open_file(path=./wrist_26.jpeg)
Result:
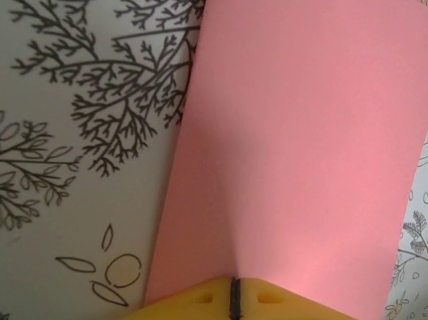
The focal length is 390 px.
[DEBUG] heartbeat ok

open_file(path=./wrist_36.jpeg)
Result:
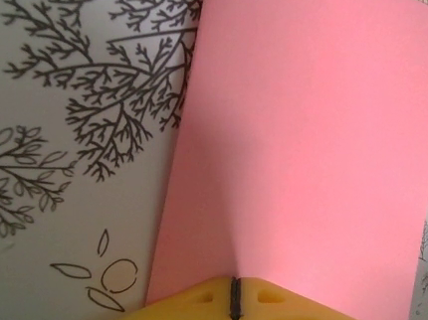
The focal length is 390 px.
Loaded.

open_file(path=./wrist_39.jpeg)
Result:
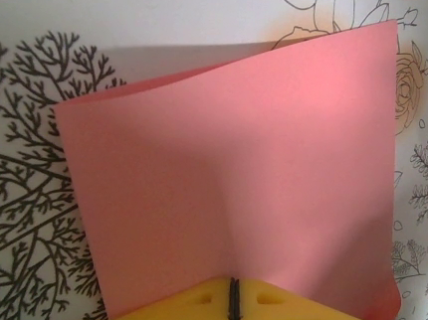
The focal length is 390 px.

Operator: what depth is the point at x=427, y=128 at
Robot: 133 mm.
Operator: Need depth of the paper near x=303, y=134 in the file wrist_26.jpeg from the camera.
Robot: 94 mm.
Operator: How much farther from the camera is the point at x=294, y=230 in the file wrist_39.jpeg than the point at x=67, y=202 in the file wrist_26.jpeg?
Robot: 36 mm.
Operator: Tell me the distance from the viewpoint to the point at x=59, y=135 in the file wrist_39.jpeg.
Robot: 64 mm.
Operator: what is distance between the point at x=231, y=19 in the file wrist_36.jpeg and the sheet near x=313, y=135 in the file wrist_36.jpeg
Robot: 35 mm.
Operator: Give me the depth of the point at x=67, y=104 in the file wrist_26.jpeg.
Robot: 61 mm.
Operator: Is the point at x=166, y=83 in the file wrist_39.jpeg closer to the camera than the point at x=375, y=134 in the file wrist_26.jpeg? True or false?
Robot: True.
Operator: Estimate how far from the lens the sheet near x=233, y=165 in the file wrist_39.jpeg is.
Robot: 84 mm.
